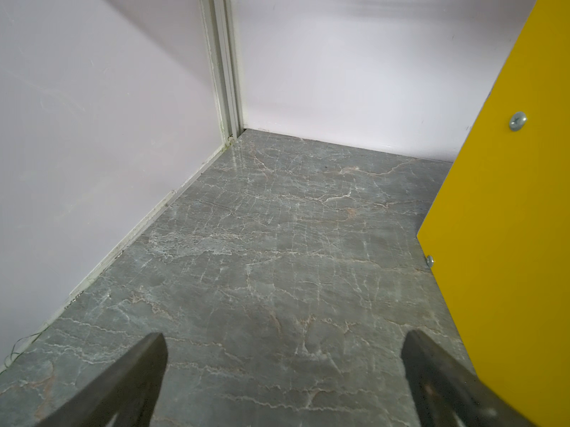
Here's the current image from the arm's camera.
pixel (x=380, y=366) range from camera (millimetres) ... 184
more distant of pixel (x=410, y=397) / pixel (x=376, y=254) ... pixel (x=376, y=254)
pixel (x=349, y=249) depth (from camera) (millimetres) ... 261
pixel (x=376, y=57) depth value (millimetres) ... 358
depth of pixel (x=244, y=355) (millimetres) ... 189
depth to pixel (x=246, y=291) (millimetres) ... 227
